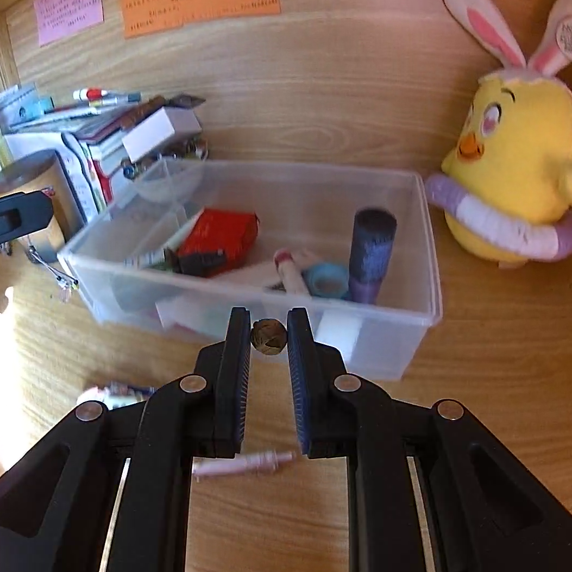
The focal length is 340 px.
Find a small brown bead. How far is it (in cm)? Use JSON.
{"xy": [268, 337], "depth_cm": 12.4}
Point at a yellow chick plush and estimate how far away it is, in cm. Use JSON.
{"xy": [518, 170], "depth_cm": 19.4}
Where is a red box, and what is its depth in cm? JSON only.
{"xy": [225, 232], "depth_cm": 30.6}
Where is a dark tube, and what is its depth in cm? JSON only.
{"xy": [371, 251], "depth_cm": 19.1}
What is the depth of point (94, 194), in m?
0.383
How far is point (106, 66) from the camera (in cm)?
39.4
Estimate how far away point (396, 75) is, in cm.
31.4
